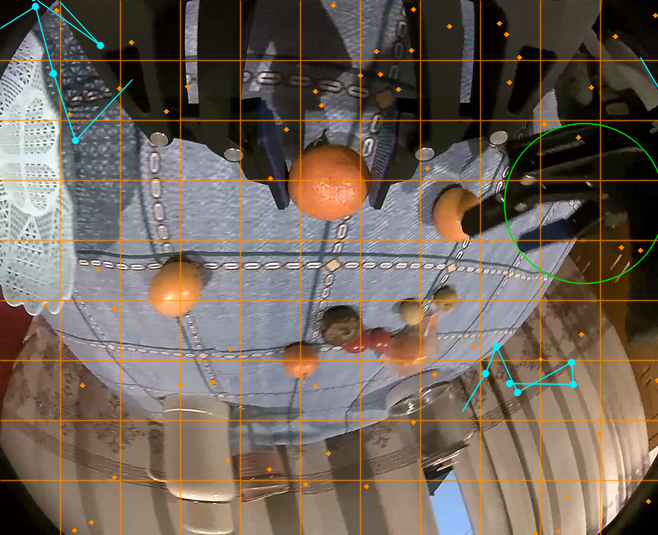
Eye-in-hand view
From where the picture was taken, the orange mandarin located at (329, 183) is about 0.101 metres away.
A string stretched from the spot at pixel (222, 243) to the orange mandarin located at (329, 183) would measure 0.101 metres.
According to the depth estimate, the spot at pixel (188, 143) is 0.114 metres from the camera.
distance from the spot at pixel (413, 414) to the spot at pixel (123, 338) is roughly 0.556 metres
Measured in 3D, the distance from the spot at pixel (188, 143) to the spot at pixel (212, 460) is 0.409 metres.
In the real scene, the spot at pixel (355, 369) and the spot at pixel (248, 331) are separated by 0.179 metres, point to point.
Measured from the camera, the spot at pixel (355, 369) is 0.342 metres away.
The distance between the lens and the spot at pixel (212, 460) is 0.266 metres.
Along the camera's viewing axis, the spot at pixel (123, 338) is 0.203 metres out.
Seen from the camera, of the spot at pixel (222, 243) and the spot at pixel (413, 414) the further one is the spot at pixel (413, 414).
